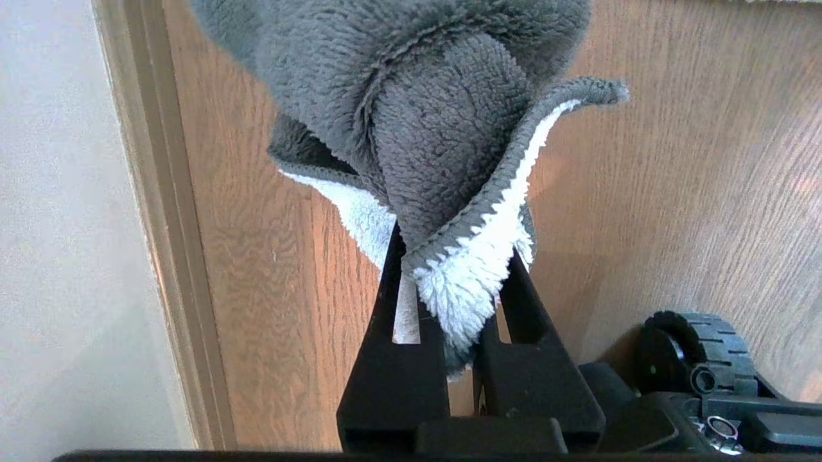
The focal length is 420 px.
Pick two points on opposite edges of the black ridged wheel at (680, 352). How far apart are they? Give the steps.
Real size ~ 12.9 cm
Endpoints: (636, 351), (749, 354)
Size in pixels = sqrt((749 - 636)**2 + (354 - 351)**2) = 113 px
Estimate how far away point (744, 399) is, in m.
0.37
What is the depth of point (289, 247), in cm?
50.9
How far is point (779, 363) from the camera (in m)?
0.57
